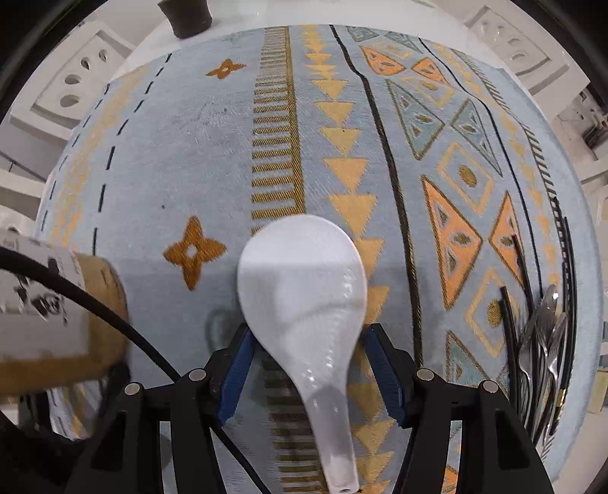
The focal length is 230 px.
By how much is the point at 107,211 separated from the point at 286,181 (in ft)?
0.507

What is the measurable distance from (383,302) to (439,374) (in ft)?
0.202

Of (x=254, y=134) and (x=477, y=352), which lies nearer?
(x=477, y=352)

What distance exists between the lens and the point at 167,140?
0.148 meters

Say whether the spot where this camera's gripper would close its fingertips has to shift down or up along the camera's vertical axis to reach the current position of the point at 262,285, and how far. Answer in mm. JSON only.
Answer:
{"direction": "up", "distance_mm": 28}

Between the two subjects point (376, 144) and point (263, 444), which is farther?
point (376, 144)

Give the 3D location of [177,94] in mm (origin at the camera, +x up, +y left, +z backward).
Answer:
(177, 129, -162)

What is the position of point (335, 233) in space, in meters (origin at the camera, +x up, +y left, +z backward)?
(0.019, -0.016, -0.122)

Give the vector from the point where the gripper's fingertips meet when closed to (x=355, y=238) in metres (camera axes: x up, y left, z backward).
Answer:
(0.054, -0.028, -0.002)

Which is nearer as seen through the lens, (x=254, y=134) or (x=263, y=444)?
(x=263, y=444)

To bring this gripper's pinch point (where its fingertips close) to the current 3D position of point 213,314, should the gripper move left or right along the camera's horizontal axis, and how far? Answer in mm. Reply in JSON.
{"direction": "left", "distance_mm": 54}

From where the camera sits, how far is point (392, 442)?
0.111 m

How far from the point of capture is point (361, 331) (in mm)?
114

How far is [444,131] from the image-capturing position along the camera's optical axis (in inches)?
5.59

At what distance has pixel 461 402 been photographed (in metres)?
0.058

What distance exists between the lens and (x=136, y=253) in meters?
0.134

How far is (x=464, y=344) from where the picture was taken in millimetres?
120

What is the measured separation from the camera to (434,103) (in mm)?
145

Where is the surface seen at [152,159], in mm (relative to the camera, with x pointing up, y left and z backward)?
(89, 123, -145)

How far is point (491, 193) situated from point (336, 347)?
16.5 cm

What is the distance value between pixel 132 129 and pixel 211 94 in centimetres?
8.9

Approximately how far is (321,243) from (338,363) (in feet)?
0.202

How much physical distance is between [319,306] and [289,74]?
201mm

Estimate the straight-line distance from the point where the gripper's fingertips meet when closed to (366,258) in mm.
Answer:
54

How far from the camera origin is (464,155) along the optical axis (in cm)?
13.9
